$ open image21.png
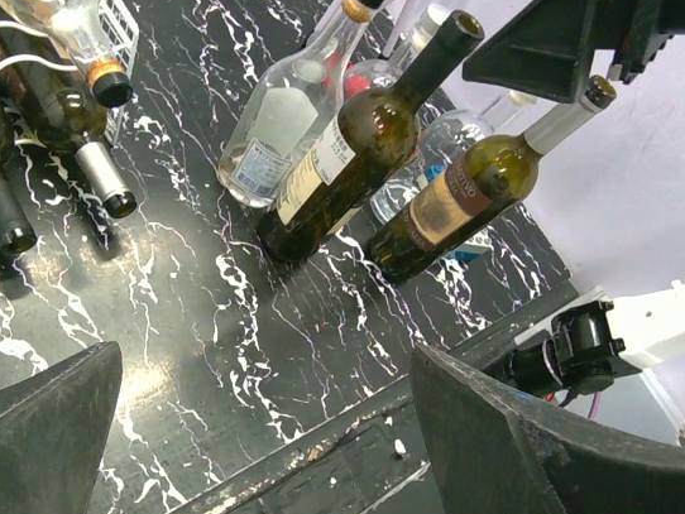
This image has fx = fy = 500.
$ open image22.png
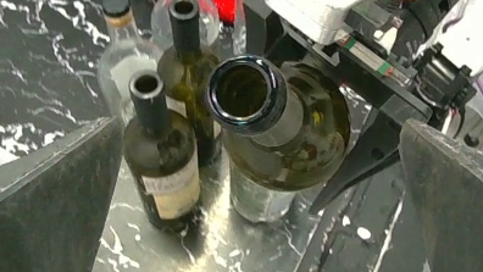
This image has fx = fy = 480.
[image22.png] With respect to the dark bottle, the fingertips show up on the right side of the frame.
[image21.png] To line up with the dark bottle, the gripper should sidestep left.
